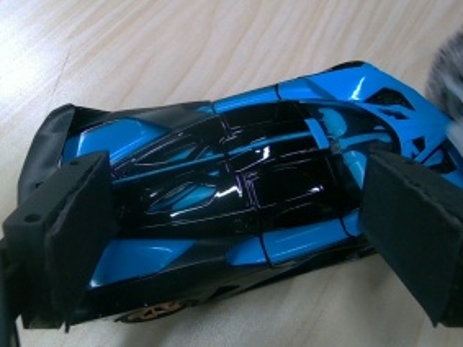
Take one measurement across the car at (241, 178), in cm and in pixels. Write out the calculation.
Actual span ~ 6.2 cm
Edges: (218, 100), (273, 282)
Span in the image = sqrt((273 - 218)**2 + (282 - 100)**2) = 190 px
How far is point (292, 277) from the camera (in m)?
0.12
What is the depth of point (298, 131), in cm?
10.9
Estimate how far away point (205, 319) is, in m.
0.11
